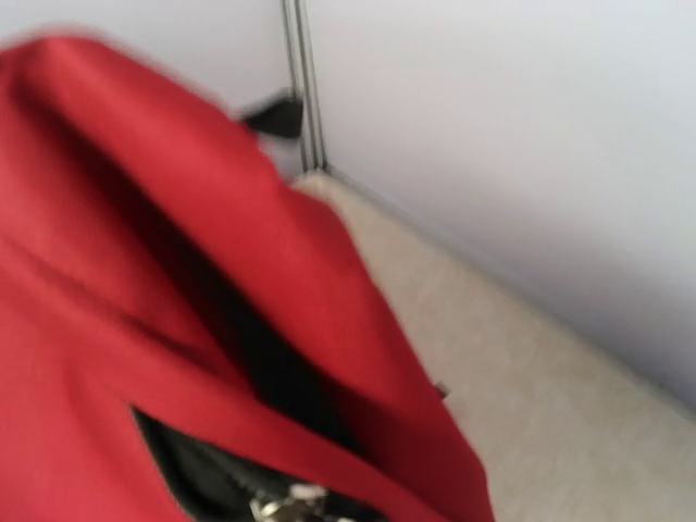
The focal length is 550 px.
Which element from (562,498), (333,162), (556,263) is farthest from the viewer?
(333,162)

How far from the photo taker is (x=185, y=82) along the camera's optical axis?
786mm

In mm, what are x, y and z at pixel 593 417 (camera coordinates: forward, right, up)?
(495, 241, -150)

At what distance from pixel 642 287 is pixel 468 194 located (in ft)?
0.81

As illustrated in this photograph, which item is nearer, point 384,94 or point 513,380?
point 513,380

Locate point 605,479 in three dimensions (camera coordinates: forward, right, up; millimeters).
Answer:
(442, 231, -191)

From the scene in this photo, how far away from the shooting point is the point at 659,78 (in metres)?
0.42

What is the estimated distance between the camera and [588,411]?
0.50 m

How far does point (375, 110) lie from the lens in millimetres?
774

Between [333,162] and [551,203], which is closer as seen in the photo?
[551,203]

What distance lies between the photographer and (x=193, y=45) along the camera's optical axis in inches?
30.19

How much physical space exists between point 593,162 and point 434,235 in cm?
29.0

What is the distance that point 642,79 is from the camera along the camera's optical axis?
1.419 ft

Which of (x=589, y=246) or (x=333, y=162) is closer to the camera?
(x=589, y=246)

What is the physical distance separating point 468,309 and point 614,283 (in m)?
0.17

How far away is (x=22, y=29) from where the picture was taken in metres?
0.61

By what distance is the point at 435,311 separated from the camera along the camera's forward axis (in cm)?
63.5

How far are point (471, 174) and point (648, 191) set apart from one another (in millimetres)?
234

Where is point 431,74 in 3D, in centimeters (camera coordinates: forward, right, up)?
(64.9, 10.7, 22.6)

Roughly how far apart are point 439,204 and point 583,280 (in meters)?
0.23

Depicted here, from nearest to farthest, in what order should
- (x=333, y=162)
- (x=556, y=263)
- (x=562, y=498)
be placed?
(x=562, y=498) < (x=556, y=263) < (x=333, y=162)

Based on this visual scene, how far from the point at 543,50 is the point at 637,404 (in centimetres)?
35.9

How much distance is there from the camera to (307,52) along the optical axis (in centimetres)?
85.6
